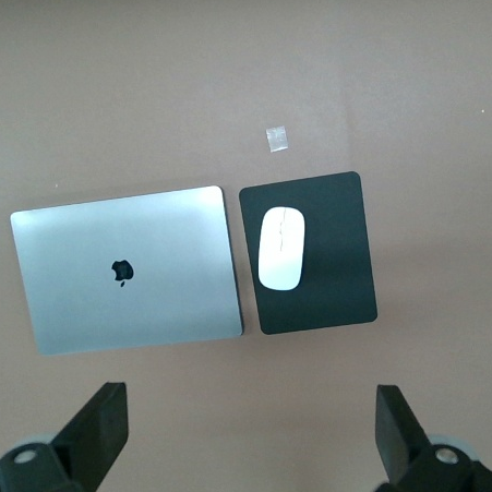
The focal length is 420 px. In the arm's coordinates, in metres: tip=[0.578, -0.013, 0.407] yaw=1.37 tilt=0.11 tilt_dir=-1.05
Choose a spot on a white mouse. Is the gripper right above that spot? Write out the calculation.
White mouse: pixel (282, 240)
Going straight down, the gripper lands at: (295, 233)
Error right in the picture ≈ -0.019 m
Error up in the picture ≈ -0.008 m
Picture right, in the arm's axes = (cos(yaw), sin(yaw)) = (cos(1.37), sin(1.37)) = (0.199, 0.980)
Picture up, in the arm's axes = (-sin(yaw), cos(yaw)) = (-0.980, 0.199)
Move = error right × picture right + error up × picture up = -0.019 × (0.199, 0.980) + (-0.008) × (-0.980, 0.199) = (0.004, -0.020) m
Target = tip + move = (0.578, -0.013) + (0.004, -0.020) = (0.582, -0.033) m
Distance to move = √(0.004² + (-0.020)²) = 0.02040 m
Lined up (within 0.02 m)? 0.02040 ≥ 0.02, so no
